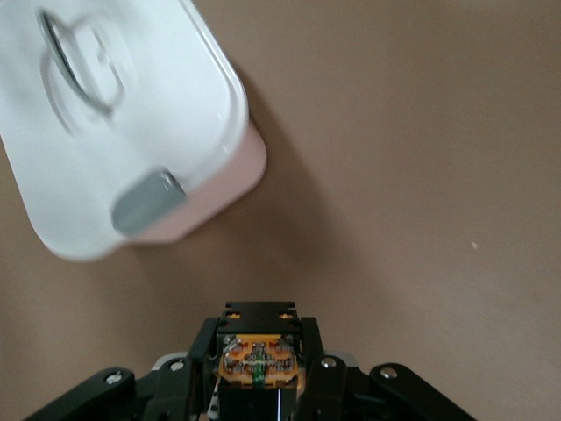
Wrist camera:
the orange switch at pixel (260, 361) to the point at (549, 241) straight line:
328 mm
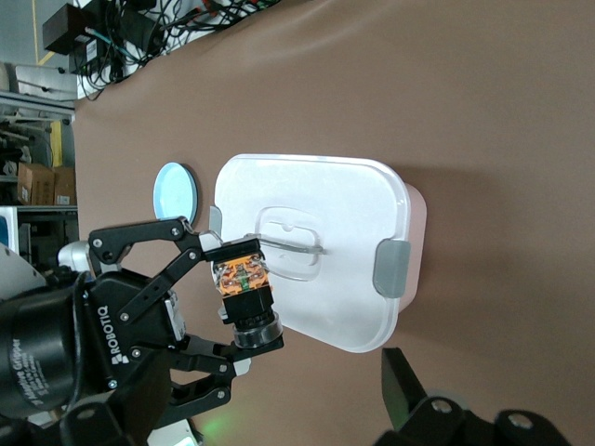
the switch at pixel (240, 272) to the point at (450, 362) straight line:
406 mm
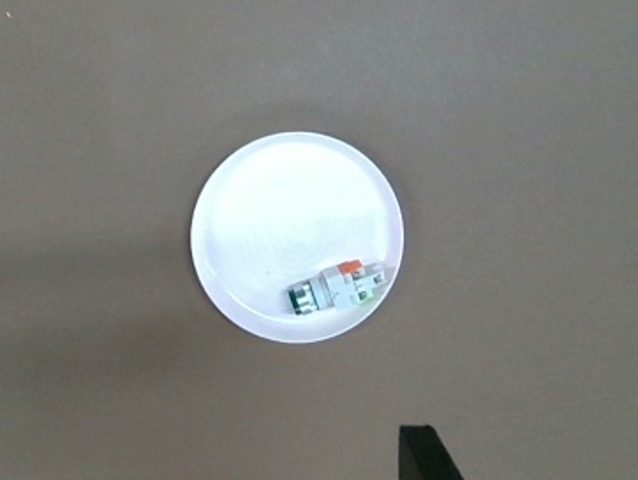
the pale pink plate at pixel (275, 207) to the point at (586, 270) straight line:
284 mm
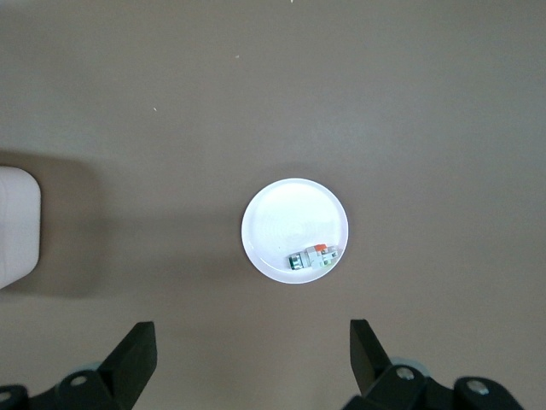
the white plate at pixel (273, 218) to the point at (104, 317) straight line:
365 mm
